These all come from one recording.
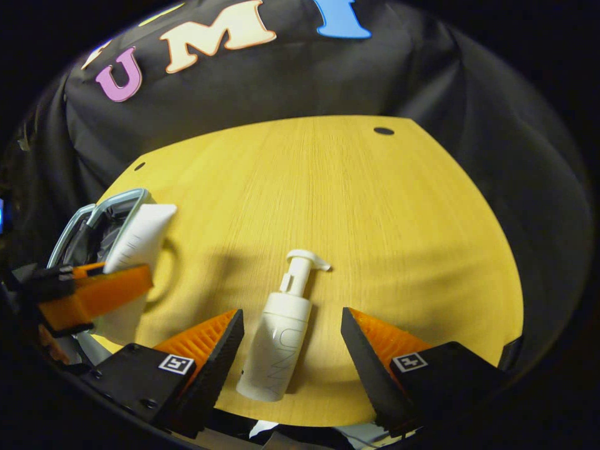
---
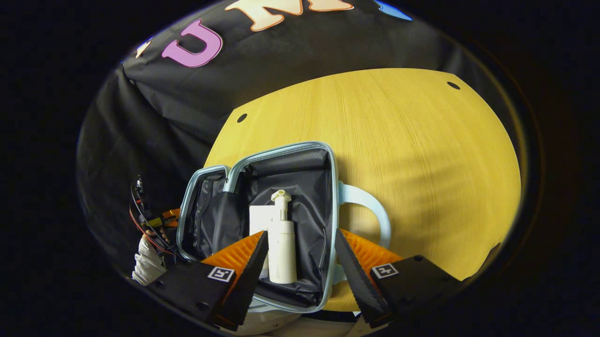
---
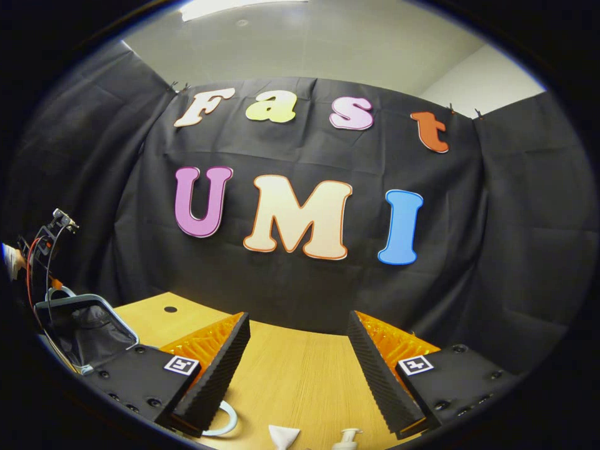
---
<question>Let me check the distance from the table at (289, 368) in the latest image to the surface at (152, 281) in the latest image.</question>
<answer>About 798 mm, straight-line.</answer>
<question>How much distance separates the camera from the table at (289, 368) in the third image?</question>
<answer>Around 440 mm.</answer>
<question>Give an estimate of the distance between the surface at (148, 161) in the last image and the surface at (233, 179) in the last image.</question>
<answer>About 556 mm apart.</answer>
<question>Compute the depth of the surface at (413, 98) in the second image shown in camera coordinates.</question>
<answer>That's 279 mm.</answer>
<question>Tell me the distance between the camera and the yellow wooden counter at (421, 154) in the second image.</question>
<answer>Depth: 224 mm.</answer>
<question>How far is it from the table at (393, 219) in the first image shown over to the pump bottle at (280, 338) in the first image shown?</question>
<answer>Around 233 mm.</answer>
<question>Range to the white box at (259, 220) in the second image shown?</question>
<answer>About 272 mm from the camera.</answer>
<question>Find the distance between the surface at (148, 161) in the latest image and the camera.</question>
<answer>It's 780 mm away.</answer>
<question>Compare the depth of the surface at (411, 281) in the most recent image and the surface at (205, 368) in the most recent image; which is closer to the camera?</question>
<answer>The surface at (205, 368) in the most recent image is nearer.</answer>
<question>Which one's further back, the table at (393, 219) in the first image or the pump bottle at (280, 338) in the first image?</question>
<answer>The table is the farther one.</answer>
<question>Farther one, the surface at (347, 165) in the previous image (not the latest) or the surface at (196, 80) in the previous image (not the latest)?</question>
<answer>The surface at (196, 80) in the previous image (not the latest) lies farther out.</answer>
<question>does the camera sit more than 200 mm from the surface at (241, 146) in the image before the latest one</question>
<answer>Yes</answer>
